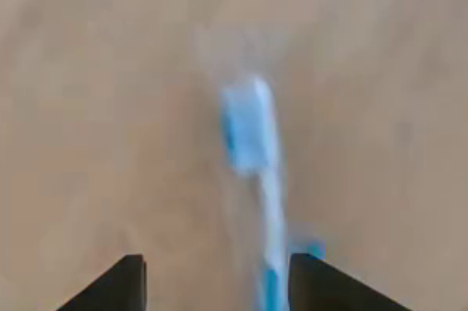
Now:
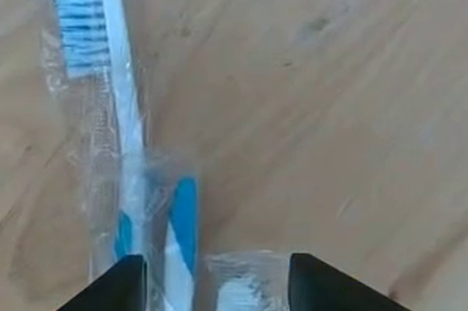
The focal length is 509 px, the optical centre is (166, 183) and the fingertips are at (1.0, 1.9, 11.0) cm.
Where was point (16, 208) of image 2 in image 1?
[184, 269]
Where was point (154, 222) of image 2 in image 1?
[288, 274]
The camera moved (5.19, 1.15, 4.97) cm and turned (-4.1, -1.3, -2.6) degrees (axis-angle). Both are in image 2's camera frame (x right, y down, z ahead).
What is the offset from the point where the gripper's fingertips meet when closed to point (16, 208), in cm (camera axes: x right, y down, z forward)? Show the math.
Same point in image 1: (184, 269)
Lens distortion: small
With the camera's turn undone = (184, 269) rotated by (4.1, 1.3, 2.6) degrees = (192, 233)
Shift in x = 192 − 16 = 176 px
Pixels from centre = 192 − 166 = 26 px
Depth = (focal length × move right − pixels from centre × move ahead) ÷ shift = (509 × 5.19 − 26 × 4.97) ÷ 176 = (2641.71 − 129.22) ÷ 176 = 2512.49 ÷ 176 = 14.3 cm
Right of the camera = (x − centre x) × depth ÷ focal length = (16 − 166) × 14.3 ÷ 509 = -4.2 cm
Down from the camera = (y − centre y) × depth ÷ focal length = (208 − 183) × 14.3 ÷ 509 = 0.7 cm
Offset = (right, down, depth) − fingertips = (-4.2, 0.7, 14.3) − (1.0, 1.9, 11.0) = (-5.2, -1.2, 3.3) cm
Between the fingers? no
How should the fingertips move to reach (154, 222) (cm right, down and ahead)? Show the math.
Same point in image 1: (288, 274)
Lens distortion: small
With the camera's turn undone = (288, 274) rotated by (4.1, 1.3, 2.6) degrees = (296, 243)
Shift in x = 296 − 154 = 142 px
Pixels from centre = 296 − 166 = 130 px
Depth = (focal length × move right − pixels from centre × move ahead) ÷ shift = (509 × 5.19 − 130 × 4.97) ÷ 142 = (2641.71 − 646.1) ÷ 142 = 1995.61 ÷ 142 = 14.1 cm
Right of the camera = (x − centre x) × depth ÷ focal length = (154 − 166) × 14.1 ÷ 509 = -0.3 cm
Down from the camera = (y − centre y) × depth ÷ focal length = (222 − 183) × 14.1 ÷ 509 = 1.1 cm
Offset = (right, down, depth) − fingertips = (-0.3, 1.1, 14.1) − (1.0, 1.9, 11.0) = (-1.3, -0.8, 3.1) cm
Between the fingers? no
